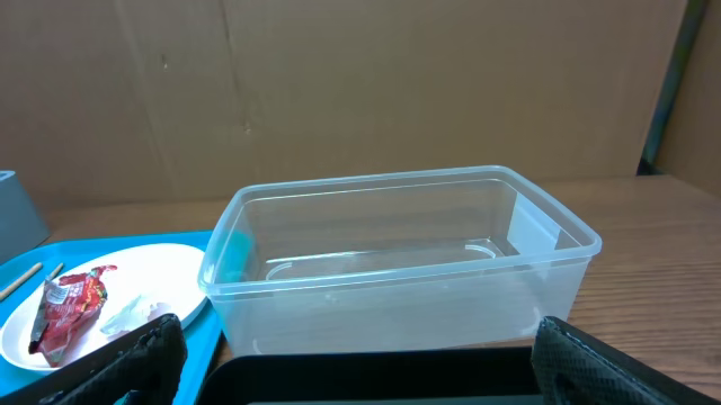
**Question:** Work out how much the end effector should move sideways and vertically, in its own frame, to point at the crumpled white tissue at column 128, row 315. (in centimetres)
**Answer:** left by 22.9 centimetres; down by 18.3 centimetres

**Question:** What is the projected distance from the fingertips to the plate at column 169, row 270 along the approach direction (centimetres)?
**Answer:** 27.3 centimetres

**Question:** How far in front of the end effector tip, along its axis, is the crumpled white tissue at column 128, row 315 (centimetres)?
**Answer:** 20.7 centimetres

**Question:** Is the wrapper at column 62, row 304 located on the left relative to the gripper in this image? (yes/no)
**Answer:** yes

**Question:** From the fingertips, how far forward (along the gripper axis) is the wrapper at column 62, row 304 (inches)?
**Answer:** 8.2 inches

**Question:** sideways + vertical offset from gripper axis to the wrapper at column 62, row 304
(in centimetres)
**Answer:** left by 29.2 centimetres; down by 17.0 centimetres

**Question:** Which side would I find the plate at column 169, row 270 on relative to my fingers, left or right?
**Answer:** left

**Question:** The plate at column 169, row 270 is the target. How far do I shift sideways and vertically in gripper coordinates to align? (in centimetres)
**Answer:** left by 21.7 centimetres; down by 17.4 centimetres

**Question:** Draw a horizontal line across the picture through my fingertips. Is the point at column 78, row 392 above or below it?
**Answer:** below

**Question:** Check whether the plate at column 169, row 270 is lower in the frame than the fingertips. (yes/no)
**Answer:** no

